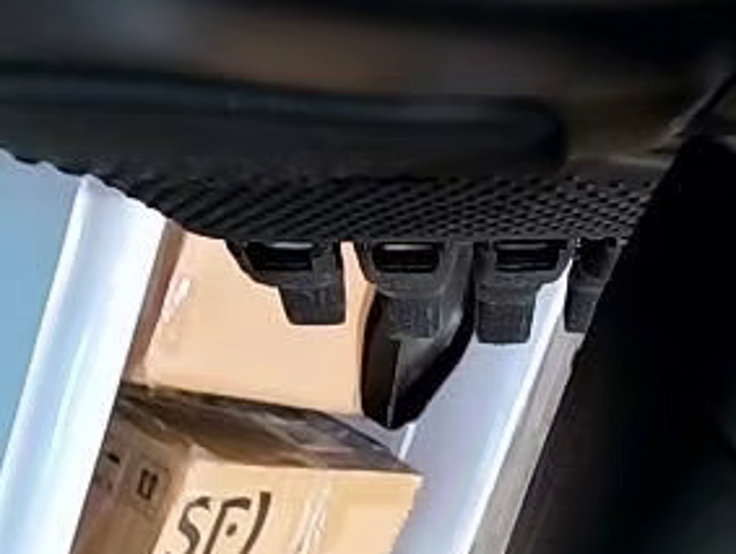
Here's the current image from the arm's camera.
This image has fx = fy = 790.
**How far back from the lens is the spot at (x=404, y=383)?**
Roughly 23.0 in

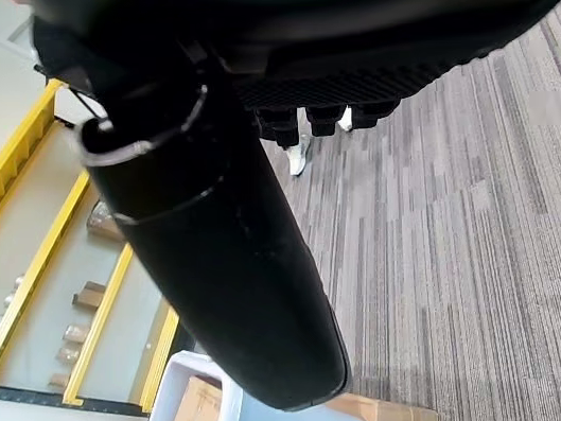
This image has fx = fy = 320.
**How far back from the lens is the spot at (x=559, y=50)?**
Roughly 29.5 in

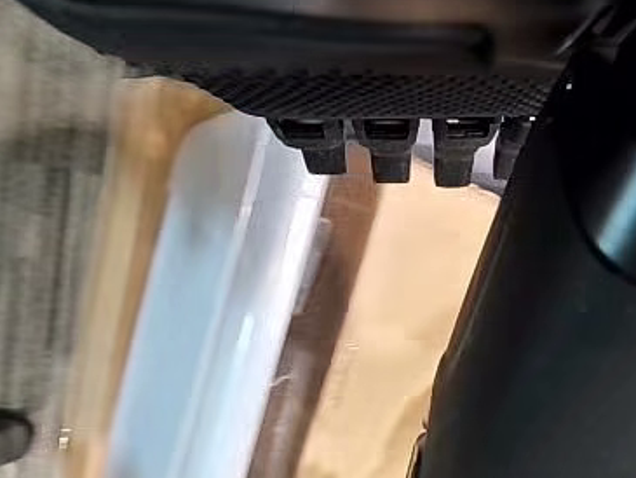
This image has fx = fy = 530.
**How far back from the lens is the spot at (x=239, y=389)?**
Roughly 9.0 in

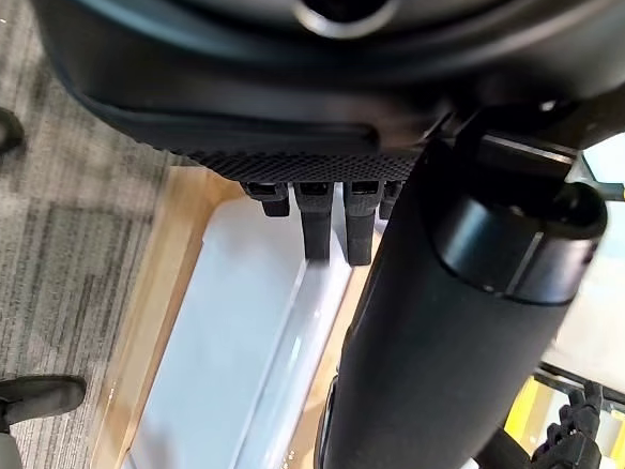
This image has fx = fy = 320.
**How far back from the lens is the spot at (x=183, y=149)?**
Roughly 2.6 in

